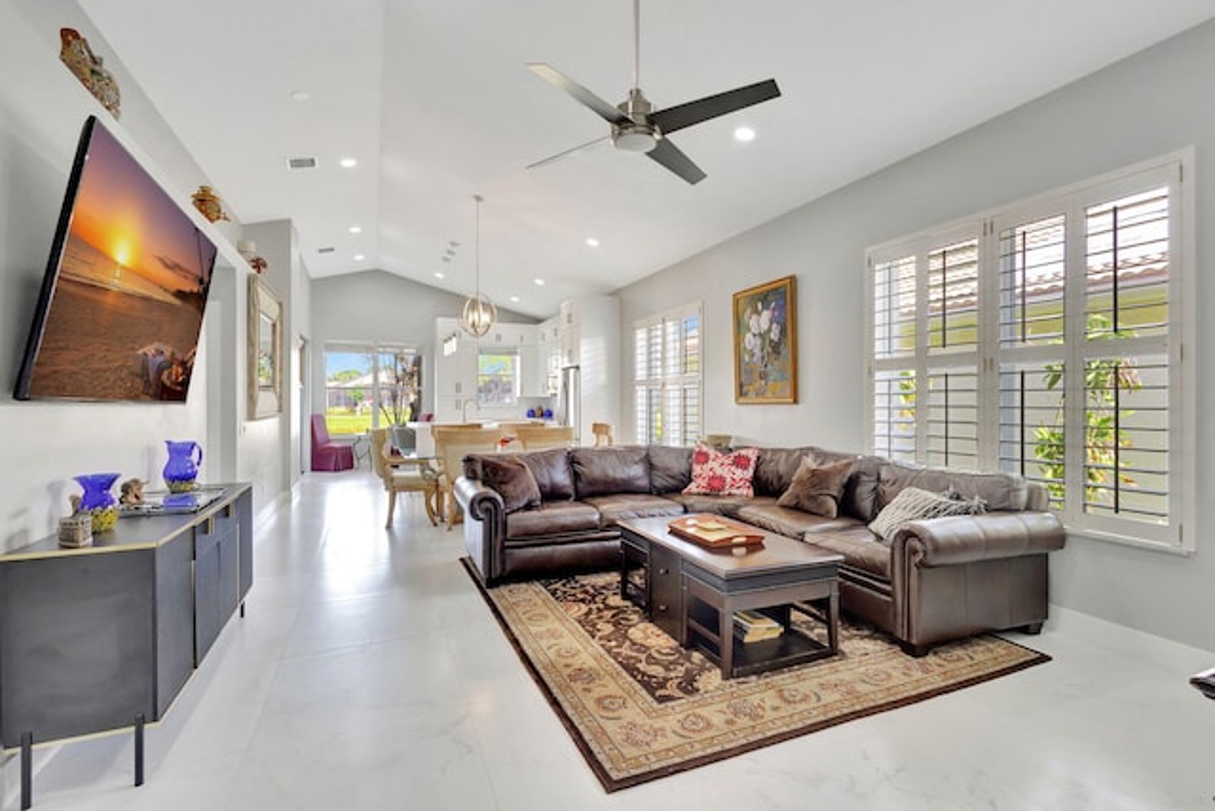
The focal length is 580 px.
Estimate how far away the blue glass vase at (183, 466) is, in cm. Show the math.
Edges: (182, 440), (182, 492)
Real size: about 26.1 cm
Size in pixels = 492 - 440 = 52 px
Distance from the camera = focal length * real size / size in pixels = 580 * 26.1 / 52 = 291.1 cm
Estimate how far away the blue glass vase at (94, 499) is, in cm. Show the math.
Edges: (97, 473), (97, 533)
Real size: about 22.7 cm
Size in pixels = 533 - 473 = 60 px
Distance from the camera = focal length * real size / size in pixels = 580 * 22.7 / 60 = 219.4 cm
